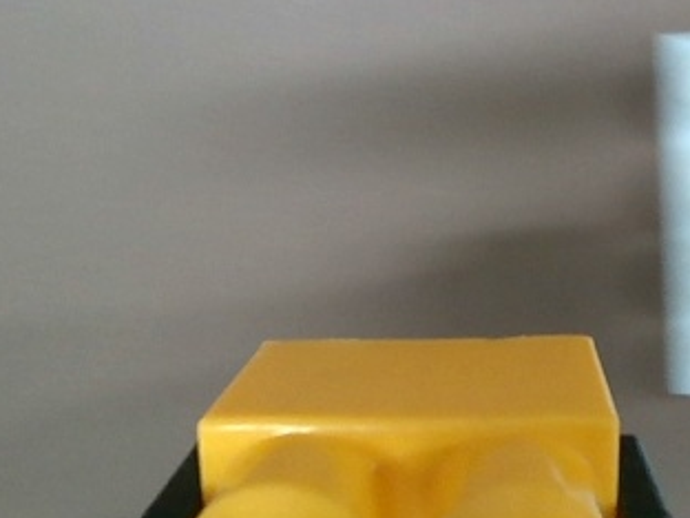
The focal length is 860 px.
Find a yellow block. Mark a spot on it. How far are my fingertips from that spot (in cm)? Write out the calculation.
Where the fingertips would meet: pixel (422, 471), depth ≈ 16.4 cm
Yellow block: pixel (432, 479), depth ≈ 12.5 cm
Forward = object depth - fingertip depth = 12.5 - 16.4 = -3.9 cm
Right of the fingertips ≈ 0.4 cm
Down from the fingertips ≈ -1.4 cm
Total distance = sqrt(forward^2 + right^2 + down^2) = sqrt((-3.9)^2 + 0.4^2 + (-1.4)^2) = 4.2 cm
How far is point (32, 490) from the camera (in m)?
0.30
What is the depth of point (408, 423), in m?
0.13
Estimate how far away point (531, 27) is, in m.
0.28
